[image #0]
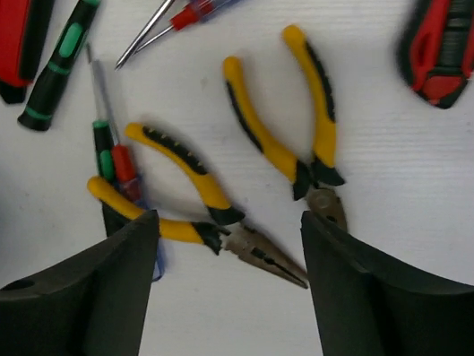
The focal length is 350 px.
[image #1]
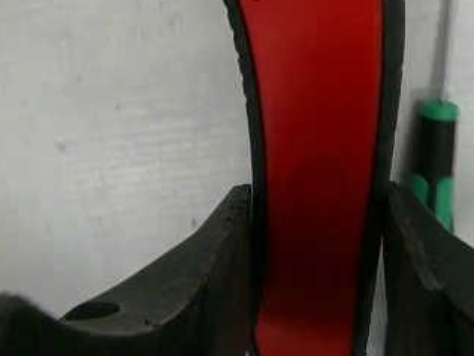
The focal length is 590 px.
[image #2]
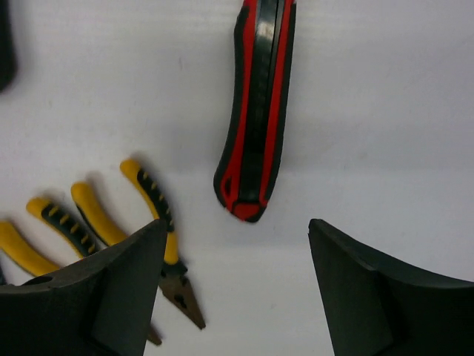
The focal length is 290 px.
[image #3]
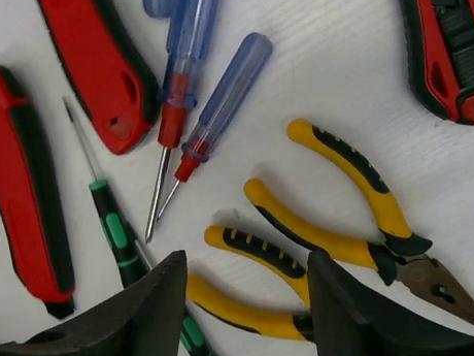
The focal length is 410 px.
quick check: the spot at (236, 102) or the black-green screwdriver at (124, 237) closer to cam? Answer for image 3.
The spot at (236, 102)
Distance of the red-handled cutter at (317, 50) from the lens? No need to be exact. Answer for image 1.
Around 11 centimeters
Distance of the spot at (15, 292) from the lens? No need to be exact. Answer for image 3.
Around 27 centimeters
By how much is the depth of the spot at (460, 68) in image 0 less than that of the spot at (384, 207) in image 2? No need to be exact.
4 centimeters
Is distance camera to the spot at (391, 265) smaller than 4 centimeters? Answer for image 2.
No
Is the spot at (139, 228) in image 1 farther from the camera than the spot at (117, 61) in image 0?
No
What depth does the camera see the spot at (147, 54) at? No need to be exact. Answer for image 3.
Around 21 centimeters
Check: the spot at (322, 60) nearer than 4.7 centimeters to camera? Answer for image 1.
No
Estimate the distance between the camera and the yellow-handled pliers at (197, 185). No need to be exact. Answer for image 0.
Around 23 centimeters
